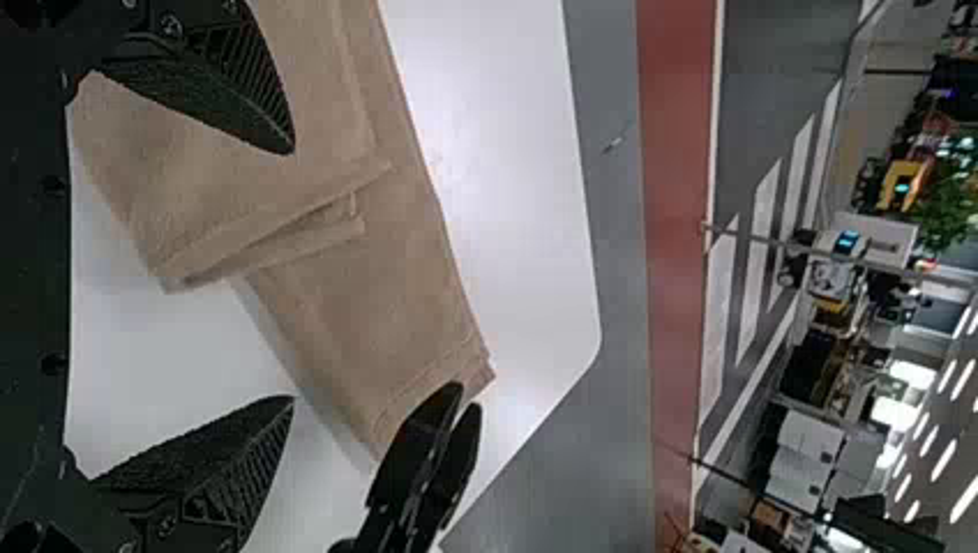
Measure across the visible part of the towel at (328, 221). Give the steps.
Real size ≈ 19.5 cm
Opposite edges: (184, 289), (426, 175)
Apparent size = √((426 - 184)² + (289 - 175)²) = 268 px
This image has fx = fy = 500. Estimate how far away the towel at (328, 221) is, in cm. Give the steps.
Distance = focal length · real size / apparent size = 500 · 19.5 / 268 = 36.4 cm
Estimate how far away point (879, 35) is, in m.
5.977
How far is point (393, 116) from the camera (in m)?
0.376
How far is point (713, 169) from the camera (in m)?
3.299
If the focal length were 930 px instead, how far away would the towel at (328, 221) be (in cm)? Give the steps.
Distance = focal length · real size / apparent size = 930 · 19.5 / 268 = 67.7 cm
